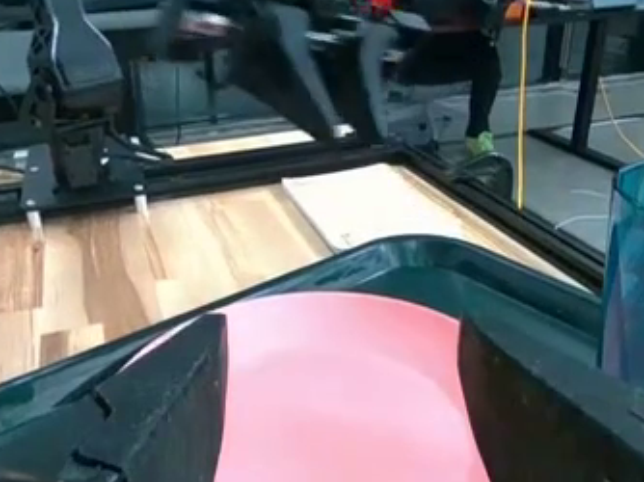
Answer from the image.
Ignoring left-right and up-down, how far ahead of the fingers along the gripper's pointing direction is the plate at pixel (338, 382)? 23.2 cm forward.
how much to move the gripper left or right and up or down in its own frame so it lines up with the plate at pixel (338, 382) 1.7 cm right, 16.7 cm down.
